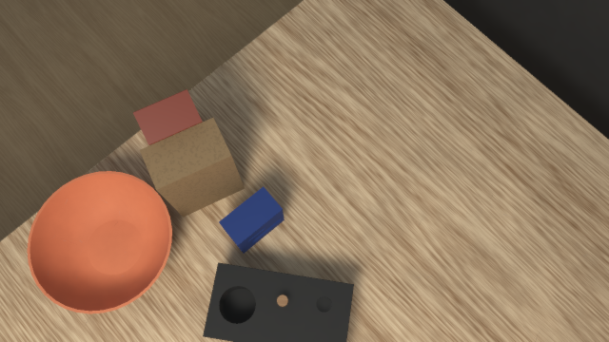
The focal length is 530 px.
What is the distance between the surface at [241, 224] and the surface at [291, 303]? 0.103 metres.
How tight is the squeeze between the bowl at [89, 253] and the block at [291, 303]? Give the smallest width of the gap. 0.054 metres.
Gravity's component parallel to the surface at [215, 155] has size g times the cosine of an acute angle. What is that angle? 90°.
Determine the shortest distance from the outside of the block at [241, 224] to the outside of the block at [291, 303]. 0.020 metres.
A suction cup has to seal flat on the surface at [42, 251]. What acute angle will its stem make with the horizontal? 27°.
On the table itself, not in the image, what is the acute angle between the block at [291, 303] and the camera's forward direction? 81°.
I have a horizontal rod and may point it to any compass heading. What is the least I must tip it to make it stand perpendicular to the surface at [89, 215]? 51°.
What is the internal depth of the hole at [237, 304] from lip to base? 0.030 metres.
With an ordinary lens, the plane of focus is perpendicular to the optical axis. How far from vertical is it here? 72°.
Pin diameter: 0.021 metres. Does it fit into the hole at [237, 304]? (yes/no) Yes.
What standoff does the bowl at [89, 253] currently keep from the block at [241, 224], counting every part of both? 0.053 metres.
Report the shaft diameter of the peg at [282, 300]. 0.012 metres.
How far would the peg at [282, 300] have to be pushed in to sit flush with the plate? 0.008 metres.
